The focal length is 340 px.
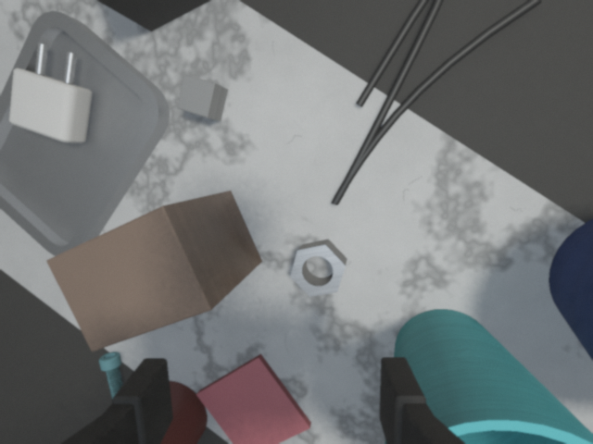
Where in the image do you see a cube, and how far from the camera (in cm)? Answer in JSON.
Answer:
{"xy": [202, 97], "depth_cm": 16.7}

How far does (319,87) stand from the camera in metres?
0.170

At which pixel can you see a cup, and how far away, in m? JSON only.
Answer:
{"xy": [482, 384], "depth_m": 0.106}

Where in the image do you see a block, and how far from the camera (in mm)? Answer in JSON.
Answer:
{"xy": [157, 268], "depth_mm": 132}

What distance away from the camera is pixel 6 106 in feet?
0.655

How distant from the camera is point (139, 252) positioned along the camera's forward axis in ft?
0.435

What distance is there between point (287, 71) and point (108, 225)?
14.3cm

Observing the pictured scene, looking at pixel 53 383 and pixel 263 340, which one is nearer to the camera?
pixel 263 340

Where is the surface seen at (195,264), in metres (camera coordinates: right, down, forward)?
(-0.040, 0.017, 0.133)

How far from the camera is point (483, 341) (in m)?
0.138

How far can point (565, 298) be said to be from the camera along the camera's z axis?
0.142 meters

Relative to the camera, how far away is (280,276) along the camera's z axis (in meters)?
0.194

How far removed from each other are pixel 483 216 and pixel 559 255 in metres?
0.036

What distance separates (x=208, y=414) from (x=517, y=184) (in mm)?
226

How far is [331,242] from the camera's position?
0.182m

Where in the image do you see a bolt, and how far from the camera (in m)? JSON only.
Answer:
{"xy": [112, 370], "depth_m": 0.222}

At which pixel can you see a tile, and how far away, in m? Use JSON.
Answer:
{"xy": [254, 405], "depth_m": 0.208}

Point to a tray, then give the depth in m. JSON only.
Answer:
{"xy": [94, 169], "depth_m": 0.203}

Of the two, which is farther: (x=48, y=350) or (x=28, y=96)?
(x=48, y=350)

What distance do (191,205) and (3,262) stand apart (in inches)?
7.33

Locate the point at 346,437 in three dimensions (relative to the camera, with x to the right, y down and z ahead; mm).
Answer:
(30, 130, 204)

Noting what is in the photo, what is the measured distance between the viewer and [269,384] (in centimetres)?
20.3
